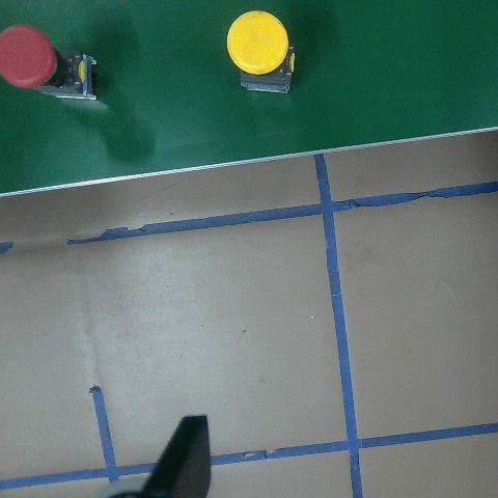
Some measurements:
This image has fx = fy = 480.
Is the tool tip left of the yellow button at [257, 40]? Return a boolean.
False

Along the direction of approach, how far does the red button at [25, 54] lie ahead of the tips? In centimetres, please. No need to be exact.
16 cm.

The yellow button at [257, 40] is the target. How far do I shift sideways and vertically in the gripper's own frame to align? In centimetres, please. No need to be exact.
5 cm left and 18 cm up.

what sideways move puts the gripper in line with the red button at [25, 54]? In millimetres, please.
198 mm left.

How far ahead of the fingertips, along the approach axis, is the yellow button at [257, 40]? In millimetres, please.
178 mm.

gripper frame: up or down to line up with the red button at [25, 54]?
Up.

